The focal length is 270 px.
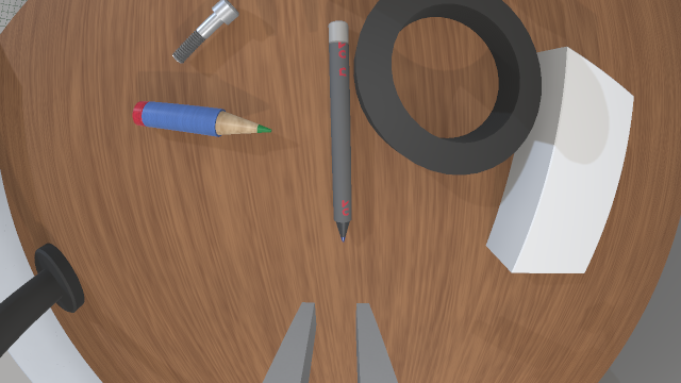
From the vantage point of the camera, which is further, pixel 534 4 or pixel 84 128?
pixel 84 128

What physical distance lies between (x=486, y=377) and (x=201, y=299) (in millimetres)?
310

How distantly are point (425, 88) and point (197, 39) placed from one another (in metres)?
0.14

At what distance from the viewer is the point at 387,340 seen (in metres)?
0.20

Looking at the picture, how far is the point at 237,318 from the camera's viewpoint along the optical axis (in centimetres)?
19.6

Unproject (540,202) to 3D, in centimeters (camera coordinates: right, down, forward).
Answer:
(11.4, 0.6, 12.5)

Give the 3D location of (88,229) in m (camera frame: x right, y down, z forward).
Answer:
(-0.237, 0.036, 0.176)

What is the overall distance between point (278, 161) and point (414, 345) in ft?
0.62

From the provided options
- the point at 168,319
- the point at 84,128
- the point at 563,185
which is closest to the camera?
the point at 563,185

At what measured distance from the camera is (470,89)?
0.14 m

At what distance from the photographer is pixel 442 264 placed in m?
0.18

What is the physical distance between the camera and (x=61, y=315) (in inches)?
8.78

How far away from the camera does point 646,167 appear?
0.15 meters

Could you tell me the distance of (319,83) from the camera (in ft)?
0.48

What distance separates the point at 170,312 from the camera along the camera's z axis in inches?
7.80

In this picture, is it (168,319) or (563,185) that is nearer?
(563,185)

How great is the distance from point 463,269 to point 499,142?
9.9 cm
